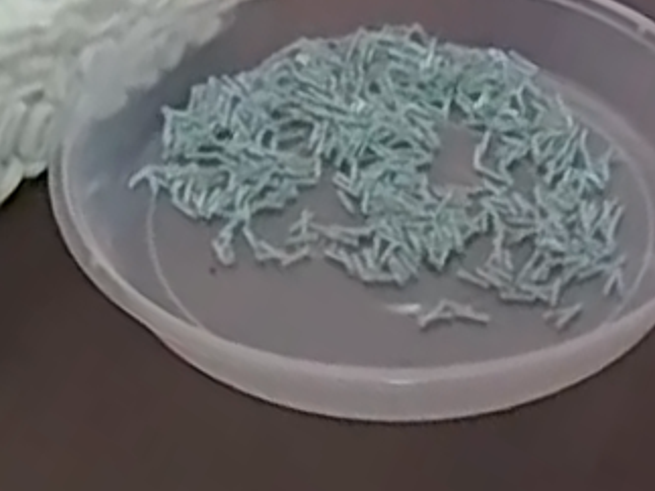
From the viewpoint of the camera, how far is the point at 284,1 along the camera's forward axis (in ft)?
1.754

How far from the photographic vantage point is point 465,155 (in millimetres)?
480

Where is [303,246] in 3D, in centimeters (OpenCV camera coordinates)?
(-0.8, 0.0, 44.4)

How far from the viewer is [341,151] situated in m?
0.484

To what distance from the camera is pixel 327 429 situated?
1.251 feet

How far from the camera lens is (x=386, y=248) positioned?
44.0 cm

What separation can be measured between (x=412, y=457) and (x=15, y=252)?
17.1 cm

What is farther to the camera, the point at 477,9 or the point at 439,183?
the point at 477,9

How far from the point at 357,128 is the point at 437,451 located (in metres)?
0.162

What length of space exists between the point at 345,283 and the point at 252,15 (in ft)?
0.527

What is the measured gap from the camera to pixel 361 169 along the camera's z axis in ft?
1.557

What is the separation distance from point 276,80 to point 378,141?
0.190ft

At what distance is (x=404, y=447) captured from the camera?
0.375 m

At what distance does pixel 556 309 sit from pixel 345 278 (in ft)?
0.242

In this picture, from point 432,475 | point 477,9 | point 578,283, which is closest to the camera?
point 432,475

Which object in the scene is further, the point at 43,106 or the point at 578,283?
the point at 43,106

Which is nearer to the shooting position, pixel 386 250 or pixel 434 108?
pixel 386 250

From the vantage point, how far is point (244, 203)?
463mm

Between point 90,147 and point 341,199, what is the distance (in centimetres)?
10.1

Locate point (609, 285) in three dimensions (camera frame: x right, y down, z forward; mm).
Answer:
(97, 14, 422)

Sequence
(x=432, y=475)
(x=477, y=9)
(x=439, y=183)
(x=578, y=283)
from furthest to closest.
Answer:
(x=477, y=9) > (x=439, y=183) > (x=578, y=283) > (x=432, y=475)

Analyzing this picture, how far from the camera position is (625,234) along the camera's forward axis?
438mm

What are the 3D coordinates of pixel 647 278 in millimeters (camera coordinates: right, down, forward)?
(110, 11, 422)
